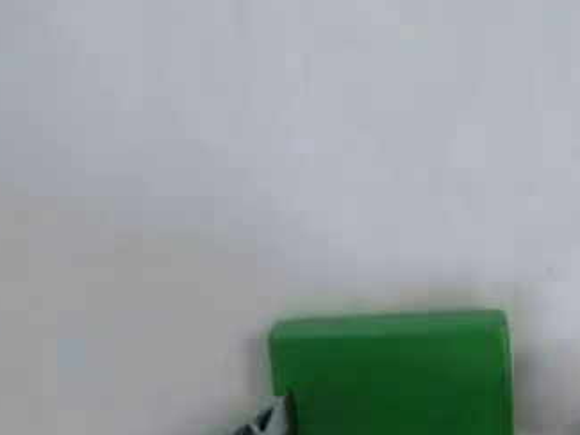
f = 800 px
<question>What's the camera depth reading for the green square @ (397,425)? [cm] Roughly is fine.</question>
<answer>11 cm</answer>
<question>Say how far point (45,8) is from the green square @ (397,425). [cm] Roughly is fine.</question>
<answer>8 cm</answer>
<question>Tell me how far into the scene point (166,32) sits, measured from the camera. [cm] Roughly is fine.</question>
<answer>12 cm</answer>
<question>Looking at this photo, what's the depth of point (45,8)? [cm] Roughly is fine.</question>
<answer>12 cm</answer>
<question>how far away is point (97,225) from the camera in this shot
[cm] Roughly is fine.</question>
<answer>12 cm</answer>
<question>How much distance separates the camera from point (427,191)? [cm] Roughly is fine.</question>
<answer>12 cm</answer>
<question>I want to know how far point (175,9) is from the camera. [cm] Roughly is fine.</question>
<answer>12 cm</answer>
